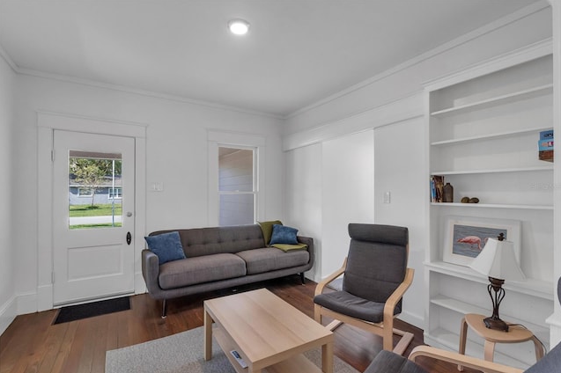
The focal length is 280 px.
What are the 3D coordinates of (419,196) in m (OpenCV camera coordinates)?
(1.37, 0.10, 2.74)

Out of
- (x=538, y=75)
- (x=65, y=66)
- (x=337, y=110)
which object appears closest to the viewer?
(x=538, y=75)

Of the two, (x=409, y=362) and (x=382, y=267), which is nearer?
(x=409, y=362)

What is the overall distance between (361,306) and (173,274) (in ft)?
6.28

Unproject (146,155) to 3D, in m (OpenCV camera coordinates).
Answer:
(-1.78, -0.42, 3.70)

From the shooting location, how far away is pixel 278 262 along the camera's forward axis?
12.0ft

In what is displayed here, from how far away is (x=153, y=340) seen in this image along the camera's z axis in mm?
2449

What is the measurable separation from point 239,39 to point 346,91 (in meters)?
1.66

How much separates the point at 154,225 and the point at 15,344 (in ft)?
5.51

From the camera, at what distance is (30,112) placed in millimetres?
3066

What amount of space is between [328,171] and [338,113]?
91cm

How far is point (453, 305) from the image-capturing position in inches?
91.2

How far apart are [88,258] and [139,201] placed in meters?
0.86

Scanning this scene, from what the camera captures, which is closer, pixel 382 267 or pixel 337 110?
pixel 382 267

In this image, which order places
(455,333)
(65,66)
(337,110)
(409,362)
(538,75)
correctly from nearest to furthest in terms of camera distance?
(409,362)
(538,75)
(455,333)
(65,66)
(337,110)

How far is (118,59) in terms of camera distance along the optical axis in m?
2.80

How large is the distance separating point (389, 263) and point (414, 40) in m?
2.03

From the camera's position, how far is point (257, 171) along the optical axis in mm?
4649

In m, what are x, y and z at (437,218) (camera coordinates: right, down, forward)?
(1.43, 0.29, 2.53)

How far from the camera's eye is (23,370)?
6.67 feet

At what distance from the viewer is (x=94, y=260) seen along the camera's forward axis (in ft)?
11.0

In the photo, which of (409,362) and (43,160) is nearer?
(409,362)

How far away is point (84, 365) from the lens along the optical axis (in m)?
2.09
